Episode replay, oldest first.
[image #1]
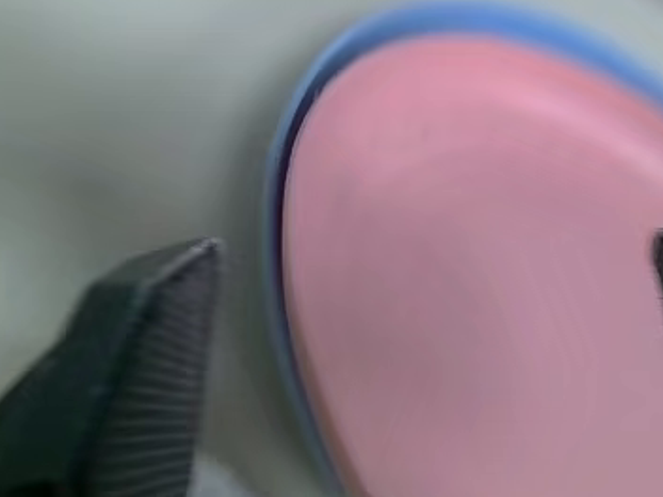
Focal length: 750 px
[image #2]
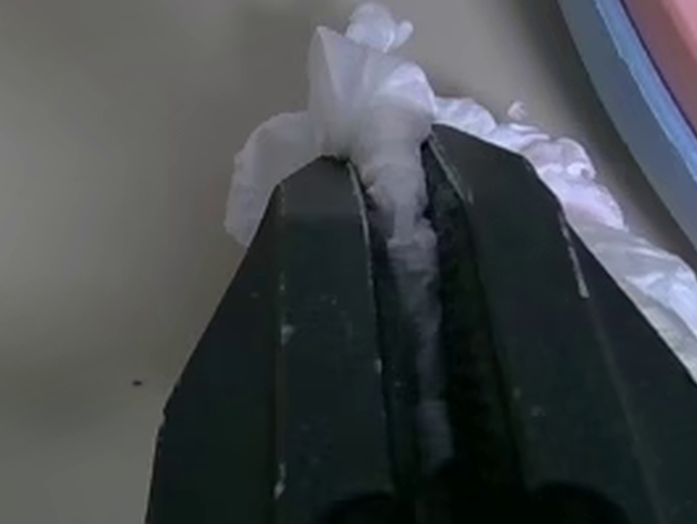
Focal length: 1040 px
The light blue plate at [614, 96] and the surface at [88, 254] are 6.4 centimetres apart.
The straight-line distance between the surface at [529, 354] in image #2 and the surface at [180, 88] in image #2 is 7.3 centimetres.
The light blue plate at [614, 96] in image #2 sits 12.5 centimetres from the camera.
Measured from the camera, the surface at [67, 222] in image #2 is 11.4 centimetres away.
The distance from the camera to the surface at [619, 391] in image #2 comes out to 6.4 centimetres.
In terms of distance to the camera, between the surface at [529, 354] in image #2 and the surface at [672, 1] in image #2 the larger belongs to the surface at [672, 1] in image #2.
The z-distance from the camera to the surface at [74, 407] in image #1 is 6.4 centimetres.
